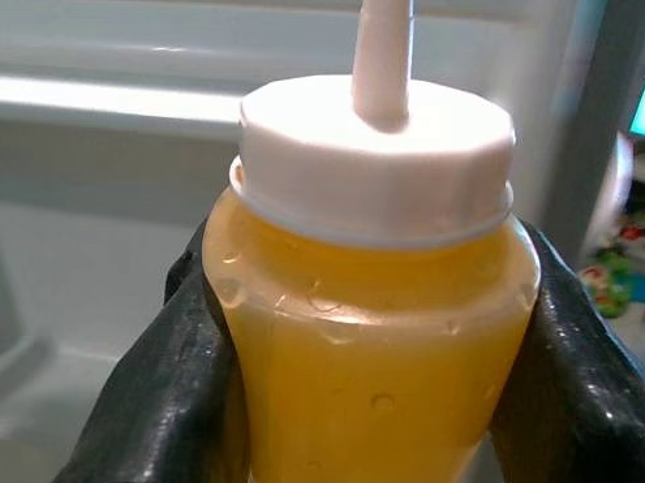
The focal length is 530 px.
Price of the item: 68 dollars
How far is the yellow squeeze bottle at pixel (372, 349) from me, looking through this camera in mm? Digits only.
58
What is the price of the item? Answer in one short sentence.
The item costs 68 dollars.
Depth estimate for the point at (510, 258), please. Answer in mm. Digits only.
67
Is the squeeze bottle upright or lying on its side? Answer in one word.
Upright
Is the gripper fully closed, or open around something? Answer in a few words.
Open around a bottle
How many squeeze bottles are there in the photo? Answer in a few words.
Just one
